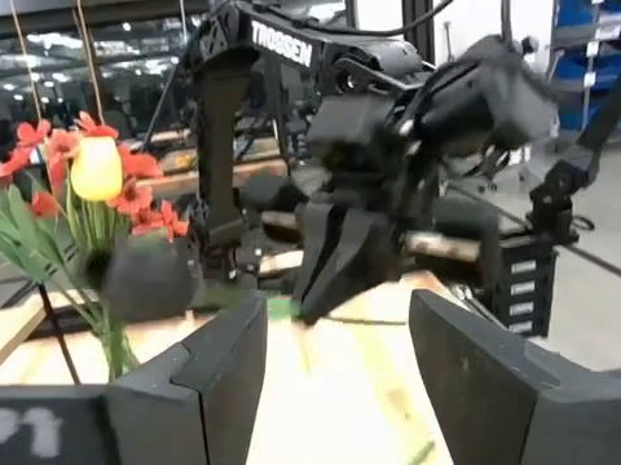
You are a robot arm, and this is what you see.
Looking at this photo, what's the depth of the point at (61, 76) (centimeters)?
The depth is 390.5 centimeters.

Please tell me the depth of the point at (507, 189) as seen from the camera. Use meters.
3.667 meters or so.

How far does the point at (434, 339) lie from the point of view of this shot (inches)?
Looks like 3.6 inches.

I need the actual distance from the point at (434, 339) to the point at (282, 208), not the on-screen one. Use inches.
Somewhere around 9.8 inches.

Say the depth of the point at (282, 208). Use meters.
It's about 0.330 meters away.

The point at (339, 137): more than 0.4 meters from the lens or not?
nope

